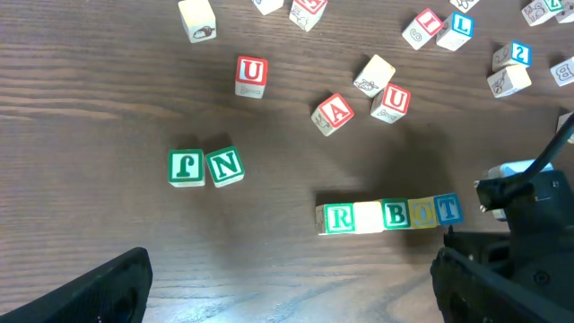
To start with the leftmost of the two items in the image, which should the arm pick up, the green cube at pixel <186, 170> or the yellow block at pixel <421, 205>?
The green cube
To remove the green cube at pixel <186, 170> from the shot by discarding one half, right or left, which half goes?
Left
Suppose a camera move to centre the yellow block at pixel <421, 205> is too large. Which side of centre will the yellow block at pixel <421, 205> end up on, left or right?
Left
